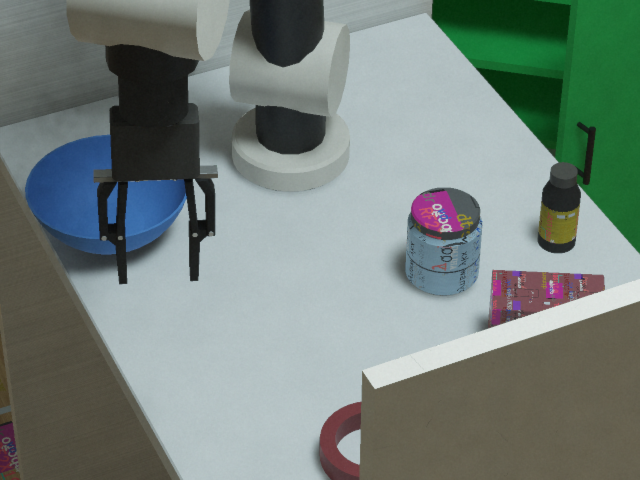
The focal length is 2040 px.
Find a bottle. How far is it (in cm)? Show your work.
Position in the image: (559, 209)
Edges: (541, 206), (579, 209)
Size in the image = √((579 - 541)² + (209 - 206)²) = 38 px
Physical size ≈ 4.2 cm
Distance from the camera = focal length · physical size / size in the image = 2040 · 4.2 / 38 = 225.5 cm
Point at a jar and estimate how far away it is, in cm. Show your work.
Position in the image: (443, 241)
Edges: (441, 294), (446, 187)
Size in the image = √((446 - 441)² + (294 - 187)²) = 107 px
Physical size ≈ 11.7 cm
Distance from the camera = focal length · physical size / size in the image = 2040 · 11.7 / 107 = 223.1 cm
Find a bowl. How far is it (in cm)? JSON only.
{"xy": [75, 204], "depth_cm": 234.7}
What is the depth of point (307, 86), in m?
2.289
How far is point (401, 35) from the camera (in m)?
2.617
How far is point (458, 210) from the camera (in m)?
2.206
